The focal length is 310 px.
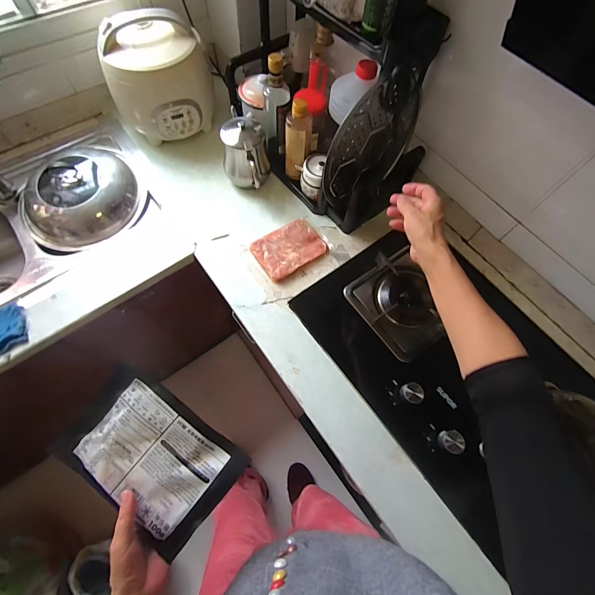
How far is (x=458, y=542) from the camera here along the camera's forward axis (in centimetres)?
53.7

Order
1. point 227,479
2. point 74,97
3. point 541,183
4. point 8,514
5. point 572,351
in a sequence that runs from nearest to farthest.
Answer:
point 227,479 < point 541,183 < point 572,351 < point 74,97 < point 8,514

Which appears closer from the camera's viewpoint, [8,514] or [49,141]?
[49,141]

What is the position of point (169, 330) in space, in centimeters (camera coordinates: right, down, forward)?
(-50.3, 13.0, 123.1)

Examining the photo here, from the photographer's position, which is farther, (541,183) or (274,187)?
(274,187)

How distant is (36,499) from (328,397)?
1.34 meters

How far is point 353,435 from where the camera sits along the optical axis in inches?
24.08

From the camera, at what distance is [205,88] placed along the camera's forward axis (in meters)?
0.82

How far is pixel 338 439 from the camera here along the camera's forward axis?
60.9cm

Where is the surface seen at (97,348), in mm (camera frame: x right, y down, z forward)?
(-682, 173, 1063)

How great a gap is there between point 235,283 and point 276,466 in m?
0.89

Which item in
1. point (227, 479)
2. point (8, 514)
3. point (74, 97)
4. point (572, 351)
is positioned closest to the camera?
point (227, 479)

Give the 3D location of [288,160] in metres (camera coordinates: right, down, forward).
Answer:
(-0.024, -0.348, 0.796)

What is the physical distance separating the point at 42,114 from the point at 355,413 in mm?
1103

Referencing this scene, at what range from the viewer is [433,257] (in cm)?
42.4

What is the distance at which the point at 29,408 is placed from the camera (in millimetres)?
976

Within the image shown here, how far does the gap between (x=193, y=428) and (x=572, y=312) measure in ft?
2.56

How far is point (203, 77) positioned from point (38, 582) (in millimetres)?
1462

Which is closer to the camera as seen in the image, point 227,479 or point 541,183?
point 227,479

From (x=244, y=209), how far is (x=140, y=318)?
616 mm

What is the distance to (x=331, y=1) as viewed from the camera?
0.55m

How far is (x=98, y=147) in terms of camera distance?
0.86 meters

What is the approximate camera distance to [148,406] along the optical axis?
41.6 cm
